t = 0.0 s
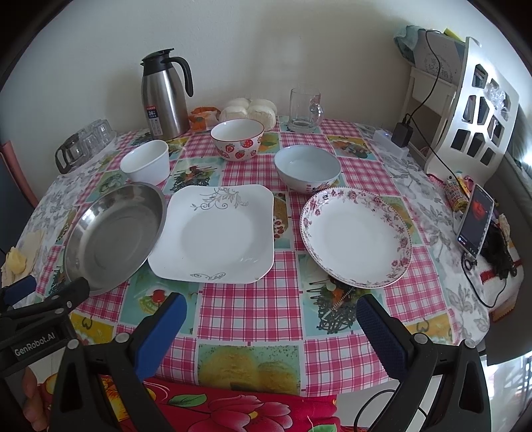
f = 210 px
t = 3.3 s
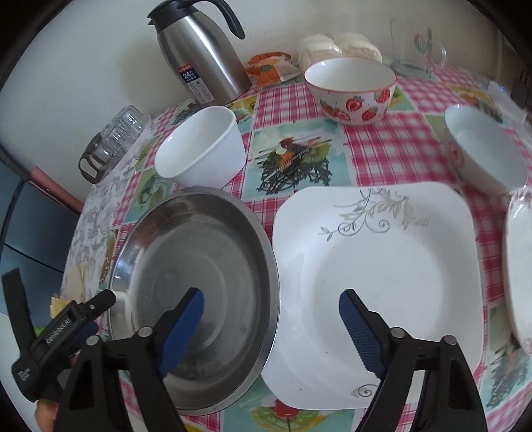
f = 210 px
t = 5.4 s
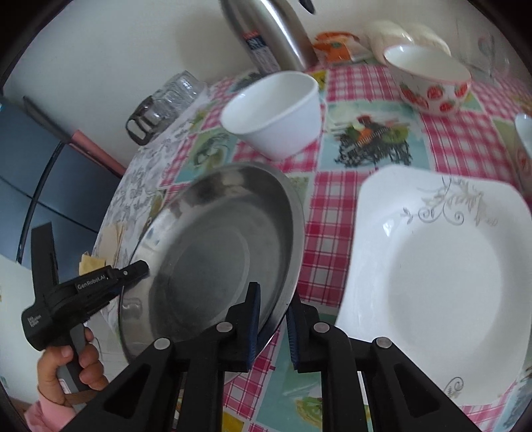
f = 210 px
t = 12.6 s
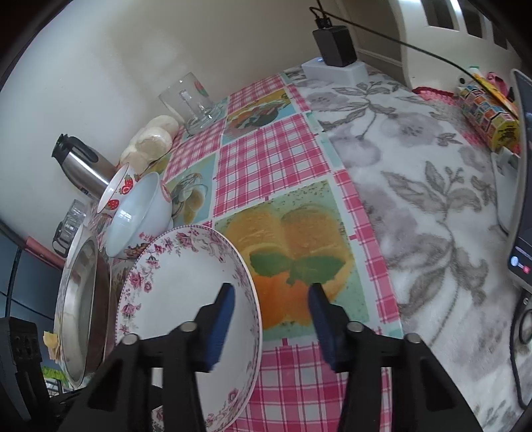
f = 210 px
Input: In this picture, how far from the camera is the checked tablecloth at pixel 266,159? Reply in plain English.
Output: The camera's distance to the checked tablecloth at pixel 266,159 comes out to 21.5 cm.
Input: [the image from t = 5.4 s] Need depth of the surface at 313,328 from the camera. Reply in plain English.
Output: The distance from the camera to the surface at 313,328 is 7.7 cm.
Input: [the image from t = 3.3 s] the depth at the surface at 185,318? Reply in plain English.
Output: From the lens, the surface at 185,318 is about 8.5 cm away.
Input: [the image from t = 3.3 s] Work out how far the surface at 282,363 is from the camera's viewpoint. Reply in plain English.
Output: Measured from the camera, the surface at 282,363 is 12.4 cm away.
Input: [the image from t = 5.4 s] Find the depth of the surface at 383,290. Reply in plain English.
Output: The depth of the surface at 383,290 is 12.6 cm.
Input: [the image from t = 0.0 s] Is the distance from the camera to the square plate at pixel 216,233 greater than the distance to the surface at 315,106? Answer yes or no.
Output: no
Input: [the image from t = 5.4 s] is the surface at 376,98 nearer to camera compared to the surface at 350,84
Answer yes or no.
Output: yes
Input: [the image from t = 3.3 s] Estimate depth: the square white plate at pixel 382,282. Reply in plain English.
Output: The camera's distance to the square white plate at pixel 382,282 comes out to 13.9 cm.
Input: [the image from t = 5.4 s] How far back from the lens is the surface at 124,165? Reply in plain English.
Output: Looking through the camera, the surface at 124,165 is about 123.1 cm away.
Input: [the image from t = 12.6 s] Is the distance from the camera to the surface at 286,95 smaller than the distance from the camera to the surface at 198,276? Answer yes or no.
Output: no
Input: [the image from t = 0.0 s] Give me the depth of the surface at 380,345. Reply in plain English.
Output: Looking through the camera, the surface at 380,345 is about 7.4 cm away.
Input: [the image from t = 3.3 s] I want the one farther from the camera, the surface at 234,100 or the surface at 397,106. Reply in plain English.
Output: Between the surface at 397,106 and the surface at 234,100, the one that lies farther from the camera is the surface at 234,100.
